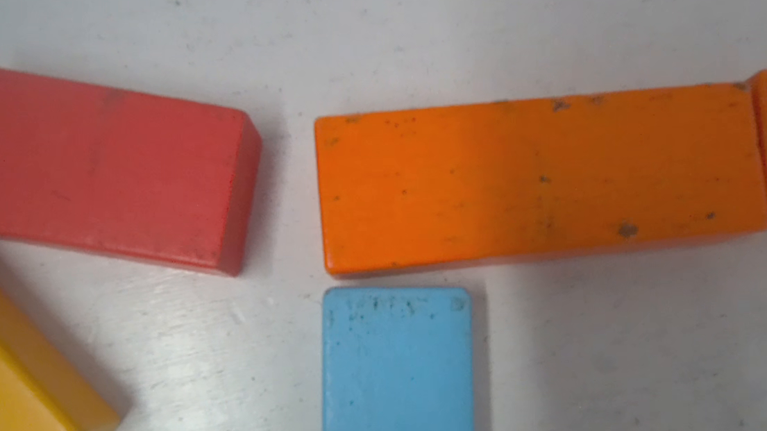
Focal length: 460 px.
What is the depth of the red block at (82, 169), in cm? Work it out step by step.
True size ≈ 3.0 cm
Edge pixels: (69, 248), (97, 85)
Size in pixels = √((97 − 69)² + (248 − 85)²) = 165 px
Distance = focal length × true size ÷ size in pixels = 460 × 3.0 ÷ 165 = 8.4 cm
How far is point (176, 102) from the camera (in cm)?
9.1
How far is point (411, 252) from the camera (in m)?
0.091
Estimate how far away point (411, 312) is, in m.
0.087
